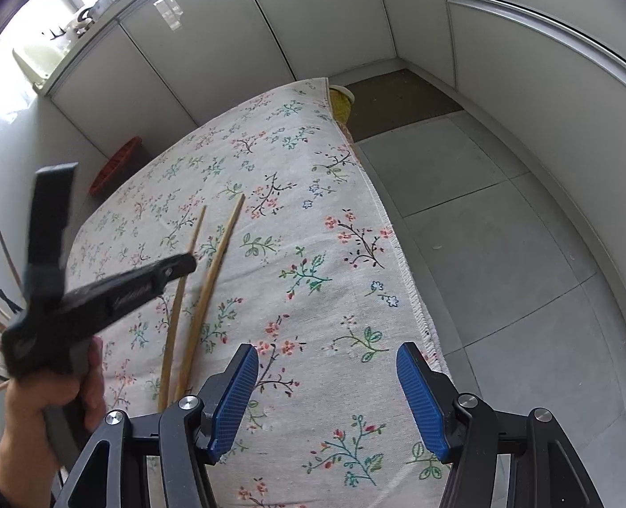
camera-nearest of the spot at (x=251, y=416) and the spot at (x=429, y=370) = spot at (x=429, y=370)
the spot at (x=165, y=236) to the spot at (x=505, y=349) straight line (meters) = 0.546
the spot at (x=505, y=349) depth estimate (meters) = 0.364
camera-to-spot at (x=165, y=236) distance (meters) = 0.299
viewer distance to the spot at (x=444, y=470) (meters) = 0.103
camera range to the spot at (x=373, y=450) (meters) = 0.123
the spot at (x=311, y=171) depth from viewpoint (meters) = 0.253
